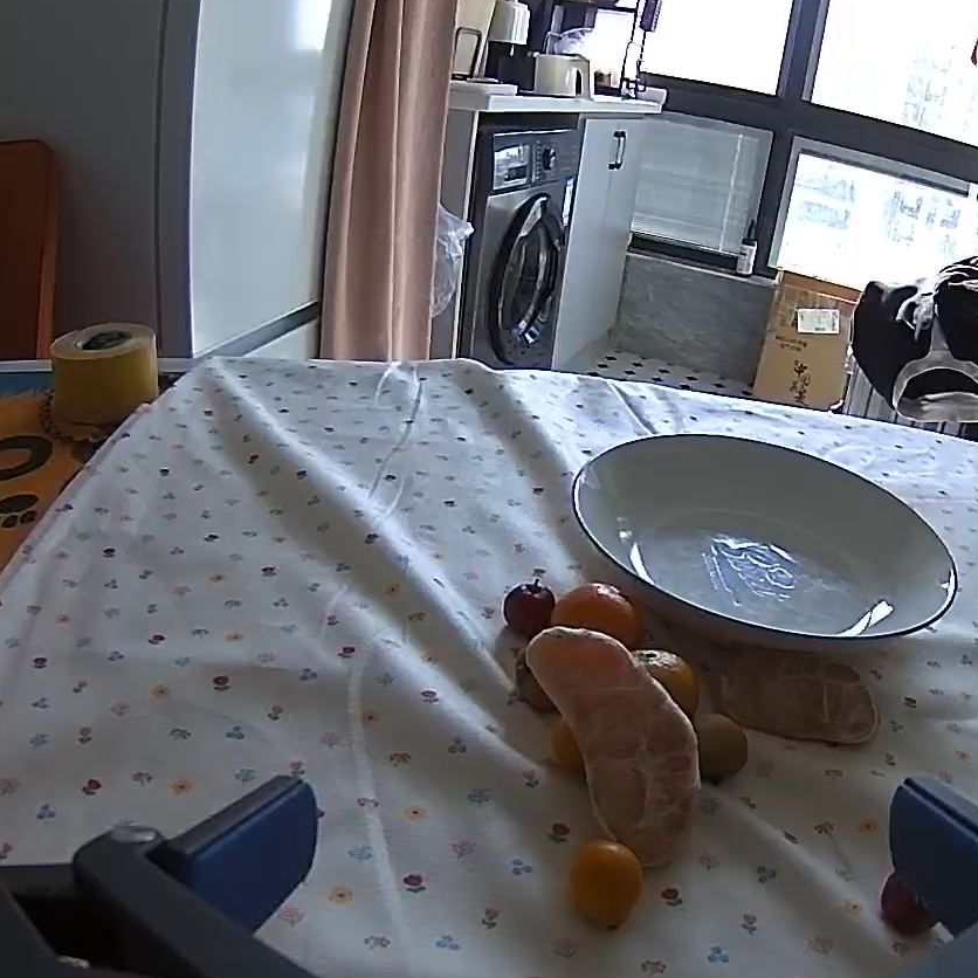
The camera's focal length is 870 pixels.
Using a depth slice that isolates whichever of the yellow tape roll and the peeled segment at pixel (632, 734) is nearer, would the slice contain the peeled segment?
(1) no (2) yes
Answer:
2
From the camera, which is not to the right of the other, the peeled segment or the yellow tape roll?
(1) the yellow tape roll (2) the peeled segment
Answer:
1
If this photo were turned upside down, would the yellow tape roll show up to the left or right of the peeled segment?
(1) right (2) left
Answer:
1
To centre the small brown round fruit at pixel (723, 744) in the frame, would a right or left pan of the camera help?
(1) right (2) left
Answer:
1
